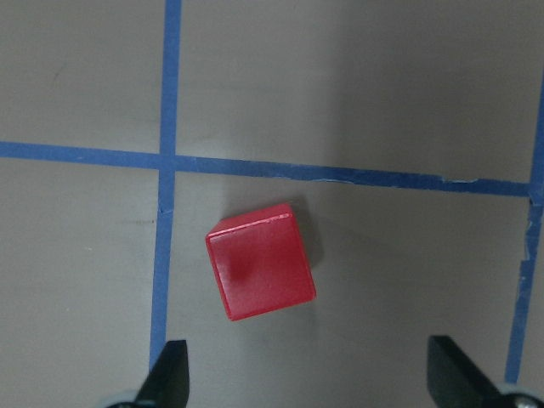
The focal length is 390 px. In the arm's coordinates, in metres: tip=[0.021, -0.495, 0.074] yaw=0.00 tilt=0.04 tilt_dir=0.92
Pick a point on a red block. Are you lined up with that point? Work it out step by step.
Red block: at (256, 250)
Where the gripper would land: (296, 306)
Error right in the image ≈ -0.021 m
Error up in the image ≈ 0.030 m
Image right, in the arm's axes = (cos(yaw), sin(yaw)) = (cos(0.00), sin(0.00)) = (1.000, 0.000)
Image up, in the arm's axes = (-sin(yaw), cos(yaw)) = (0.000, 1.000)
Move = error right · image right + error up · image up = -0.021 · (1.000, 0.000) + 0.030 · (0.000, 1.000) = (-0.021, 0.030) m
Target = tip + move = (0.021, -0.495) + (-0.021, 0.030) = (0.000, -0.465) m
Distance to move = √((-0.021)² + 0.030²) = 0.037 m
Lined up (within 0.02 m)? 0.037 ≥ 0.02, so no
